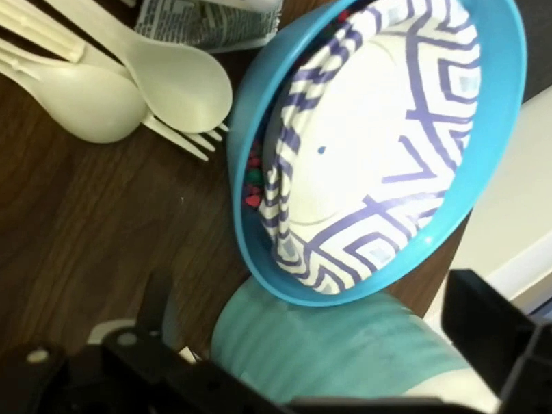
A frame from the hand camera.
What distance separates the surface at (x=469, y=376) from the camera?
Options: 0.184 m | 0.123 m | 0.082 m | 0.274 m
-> 0.274 m
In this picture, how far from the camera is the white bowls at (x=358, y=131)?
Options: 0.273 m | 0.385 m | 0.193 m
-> 0.273 m
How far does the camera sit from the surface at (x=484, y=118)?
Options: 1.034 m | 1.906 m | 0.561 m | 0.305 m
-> 0.305 m
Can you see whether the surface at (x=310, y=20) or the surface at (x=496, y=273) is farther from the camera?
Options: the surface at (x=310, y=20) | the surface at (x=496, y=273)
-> the surface at (x=496, y=273)
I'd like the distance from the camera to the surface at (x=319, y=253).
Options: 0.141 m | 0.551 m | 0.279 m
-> 0.279 m
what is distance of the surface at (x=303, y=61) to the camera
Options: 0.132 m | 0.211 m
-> 0.211 m
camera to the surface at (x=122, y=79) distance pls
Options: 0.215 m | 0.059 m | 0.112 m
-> 0.215 m
